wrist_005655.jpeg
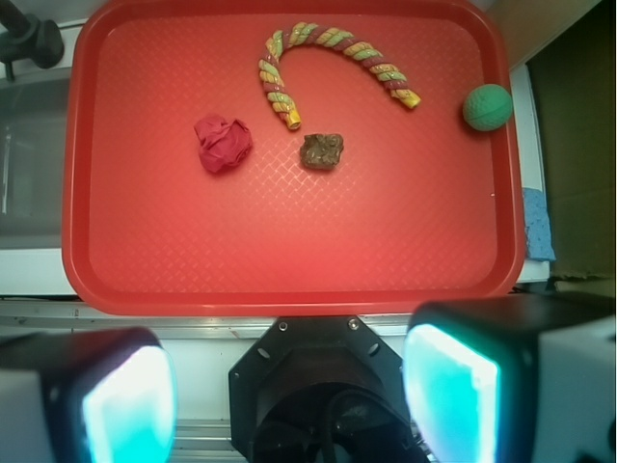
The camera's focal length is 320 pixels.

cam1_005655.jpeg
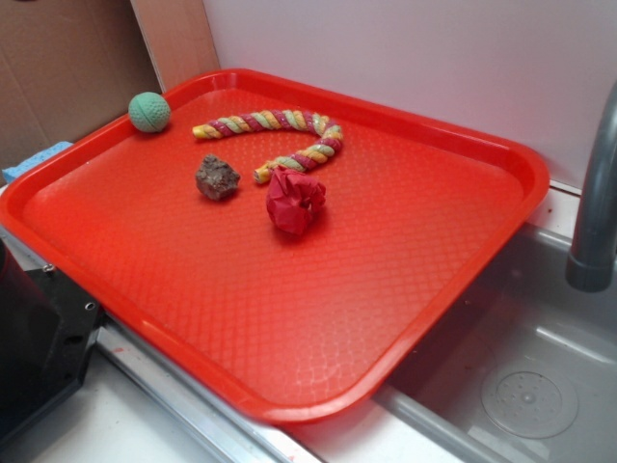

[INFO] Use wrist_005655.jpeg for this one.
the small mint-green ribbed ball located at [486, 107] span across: 4.1 cm
